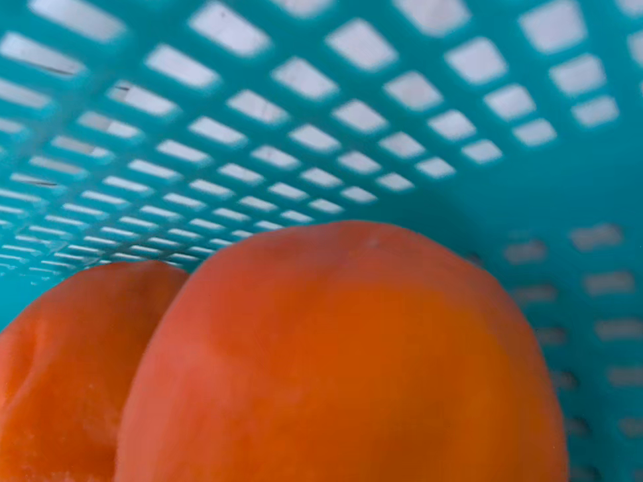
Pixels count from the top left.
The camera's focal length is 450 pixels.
Q1. In the eye-in-hand camera, how far vertically is the basket @ 575,37 from the gripper's approach line?
A1. Up 8.0 cm.

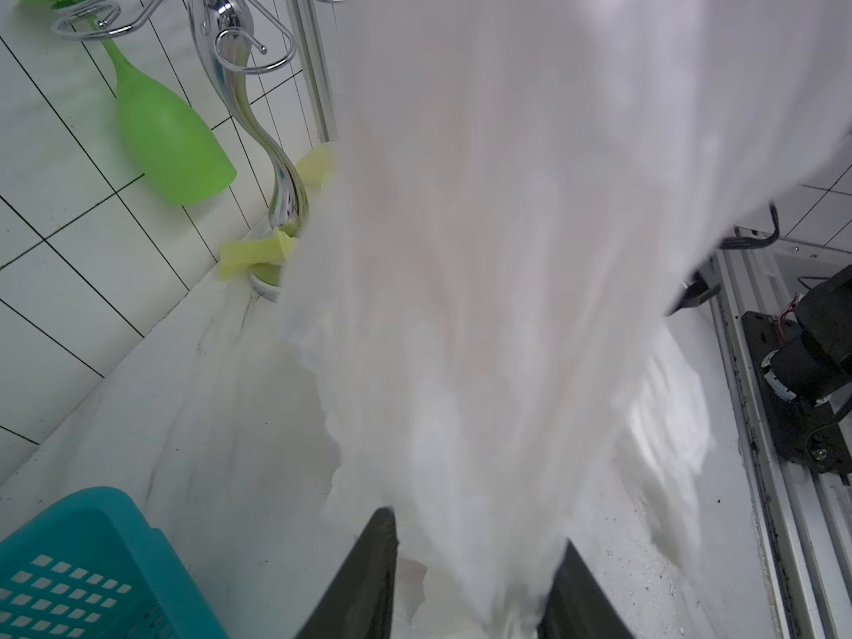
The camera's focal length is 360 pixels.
Q2. In the eye-in-hand camera, how far vertically is the teal basket @ 88,575 from the gripper's approach line?
A2. Down 17.2 cm.

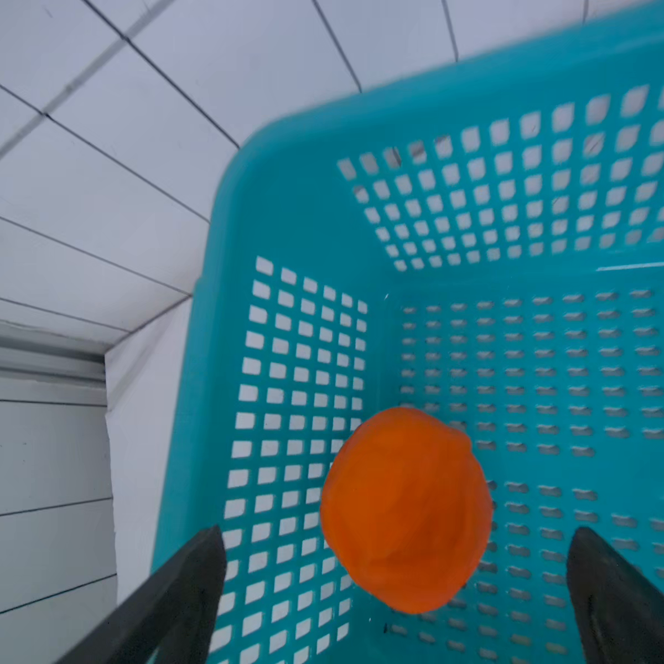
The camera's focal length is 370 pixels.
Q3. In the eye-in-hand camera, how far vertically is the basket @ 568,243 from the gripper's approach line?
A3. Up 4.4 cm.

